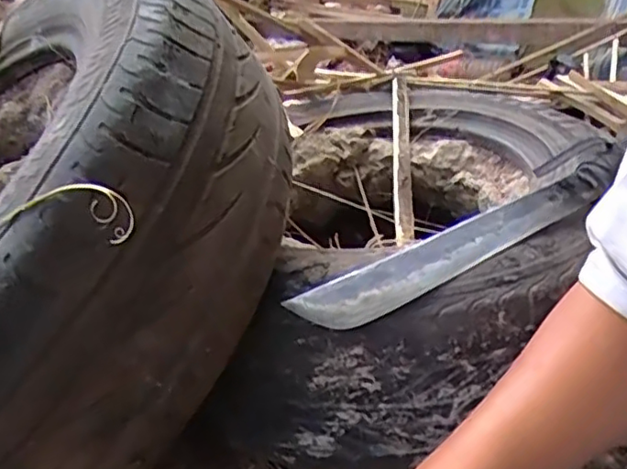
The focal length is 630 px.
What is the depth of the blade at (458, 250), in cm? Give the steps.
Opposite edges: (304, 319), (597, 190)
Physical size: about 25.0 cm
Apparent size = sqrt((597 - 304)^2 + (319 - 190)^2) = 320 px
Distance from the camera = focal length * physical size / apparent size = 630 * 25.0 / 320 = 49.2 cm
